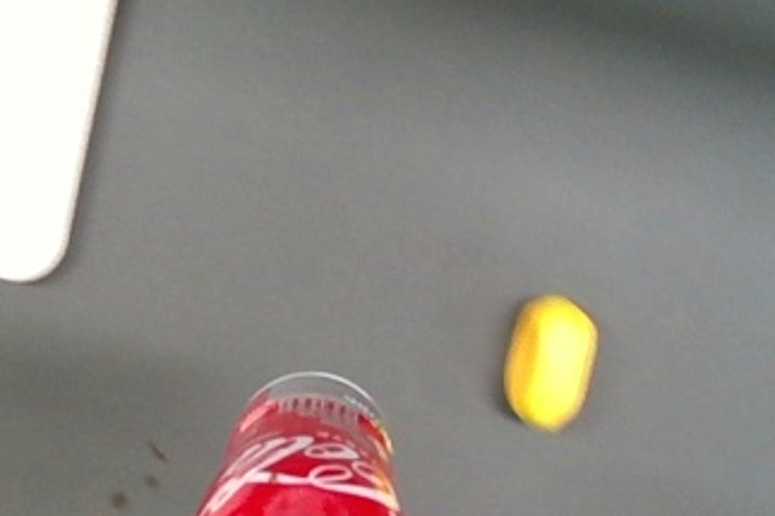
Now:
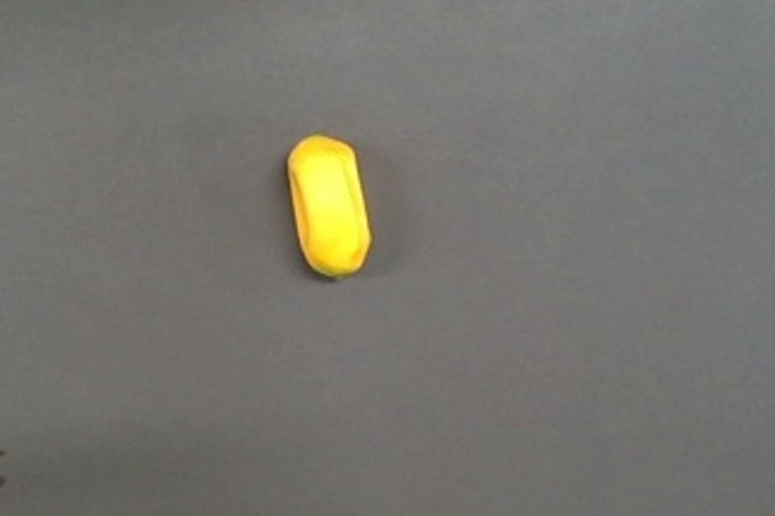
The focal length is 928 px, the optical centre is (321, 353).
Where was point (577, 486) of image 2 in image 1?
out of view
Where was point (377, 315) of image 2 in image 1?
[545, 466]
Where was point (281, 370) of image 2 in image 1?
[441, 481]
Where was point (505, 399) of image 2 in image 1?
out of view
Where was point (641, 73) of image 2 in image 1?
out of view
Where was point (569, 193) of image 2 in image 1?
[756, 425]
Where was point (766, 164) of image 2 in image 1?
out of view
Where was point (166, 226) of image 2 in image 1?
[394, 321]
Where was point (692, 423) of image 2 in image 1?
out of view
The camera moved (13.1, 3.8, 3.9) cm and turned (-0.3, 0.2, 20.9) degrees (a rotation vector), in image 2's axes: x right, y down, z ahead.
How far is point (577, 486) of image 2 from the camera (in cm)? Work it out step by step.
In image 1: out of view, so can't triangulate
Depth ≈ 62.1 cm
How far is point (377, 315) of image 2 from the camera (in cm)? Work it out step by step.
In image 1: (545, 466)
Lens distortion: small
With the camera's turn undone = (545, 466) rotated by (0.3, -0.2, -20.9) degrees = (566, 374)
Disparity in x = 566 − 377 = 189 px
Pixels from centre = 566 − 321 = 245 px
Depth = (focal length × move right − pixels from centre × move ahead) / disparity = (928 × 13.1 − 245 × 3.9) / 189 = (12156.8 − 955.5) / 189 = 11201.3 / 189 = 59.3 cm
